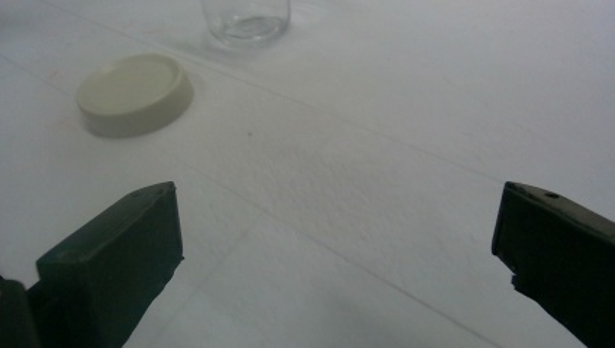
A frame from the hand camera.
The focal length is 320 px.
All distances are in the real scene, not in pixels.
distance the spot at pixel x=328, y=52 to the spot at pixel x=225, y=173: 15.8 cm
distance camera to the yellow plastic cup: not in this picture
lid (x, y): x=135, y=92
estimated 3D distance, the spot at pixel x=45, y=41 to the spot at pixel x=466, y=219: 43.3 cm
